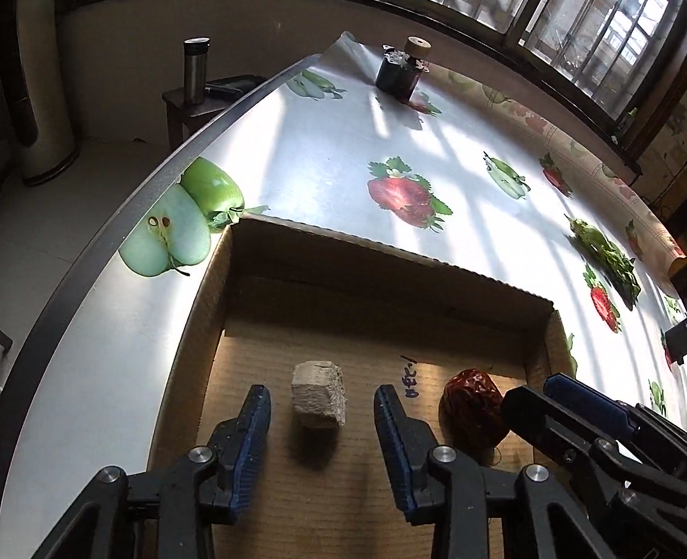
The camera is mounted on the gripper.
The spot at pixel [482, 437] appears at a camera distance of 13 centimeters.
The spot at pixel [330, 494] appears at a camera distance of 11 centimeters.
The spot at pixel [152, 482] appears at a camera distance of 6 centimeters.
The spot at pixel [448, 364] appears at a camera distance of 17 centimeters.
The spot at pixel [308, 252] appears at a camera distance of 15 centimeters.
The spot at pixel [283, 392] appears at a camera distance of 14 centimeters.
